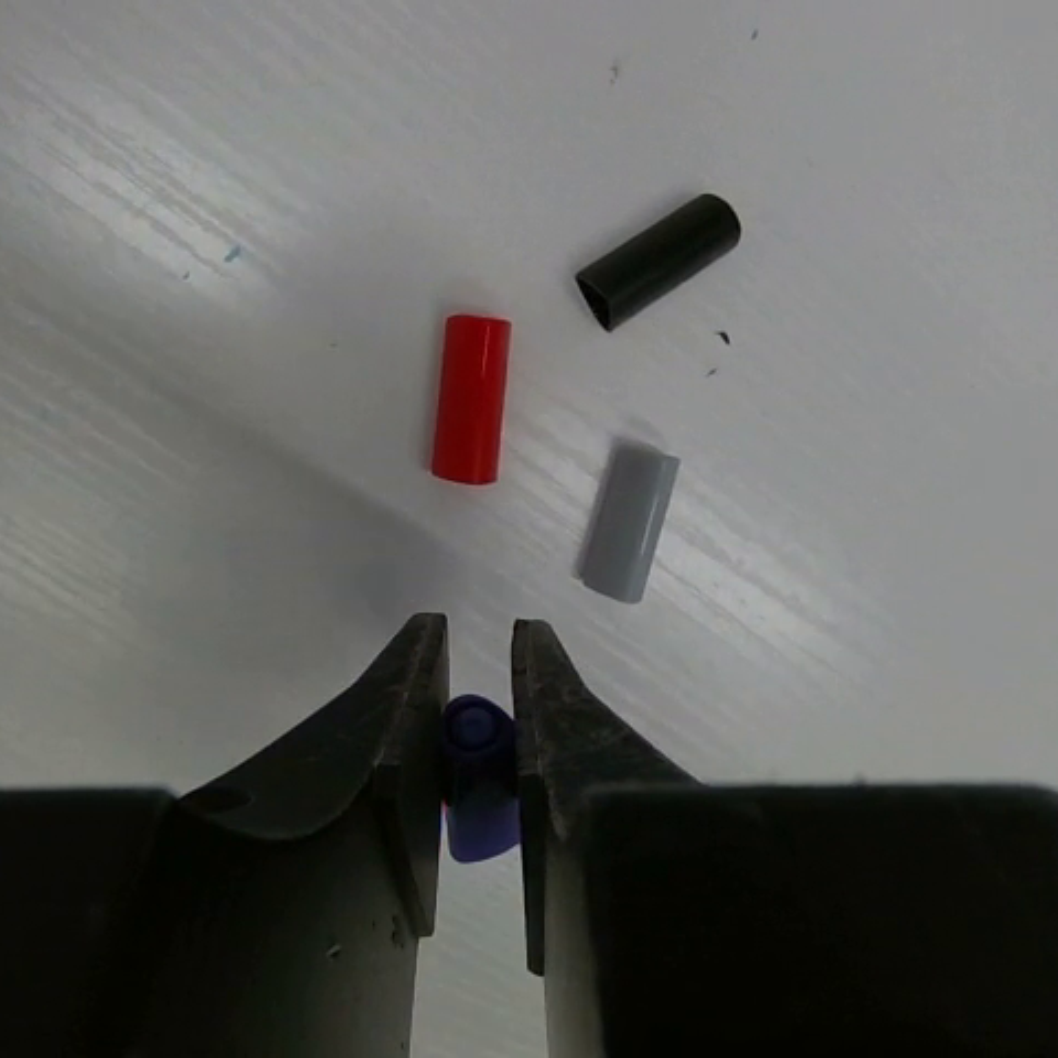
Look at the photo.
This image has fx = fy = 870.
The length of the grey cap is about 3.1 cm.
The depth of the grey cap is 17.0 cm.
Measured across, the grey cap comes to 1.3 cm.
